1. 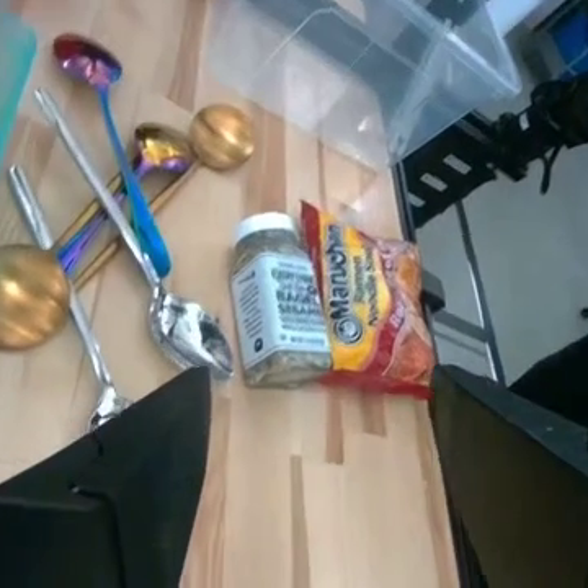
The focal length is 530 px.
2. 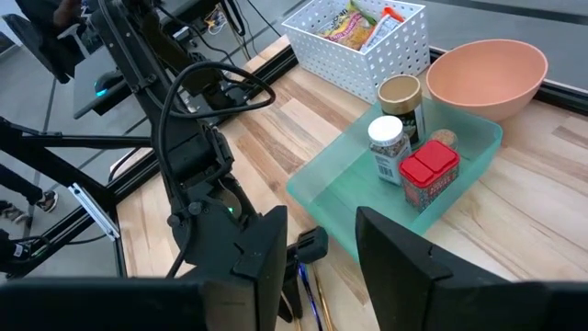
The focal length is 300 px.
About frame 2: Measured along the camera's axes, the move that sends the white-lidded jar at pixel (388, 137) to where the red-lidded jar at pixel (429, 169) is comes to 4.3 cm to the right, 4.2 cm down and 2.3 cm back.
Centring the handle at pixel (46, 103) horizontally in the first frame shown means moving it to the right.
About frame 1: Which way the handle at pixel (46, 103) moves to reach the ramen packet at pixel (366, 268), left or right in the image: right.
